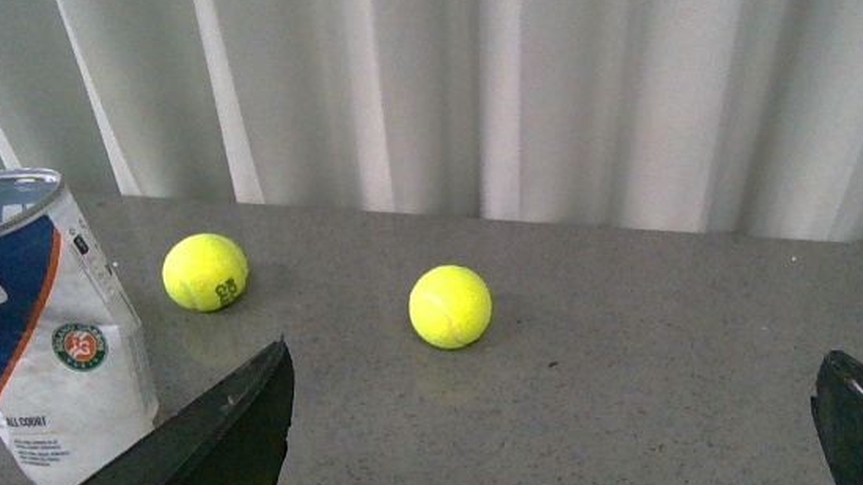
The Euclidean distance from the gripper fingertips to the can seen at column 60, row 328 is 30.4 centimeters.
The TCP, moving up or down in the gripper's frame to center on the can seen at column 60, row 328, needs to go 12.8 centimeters down.
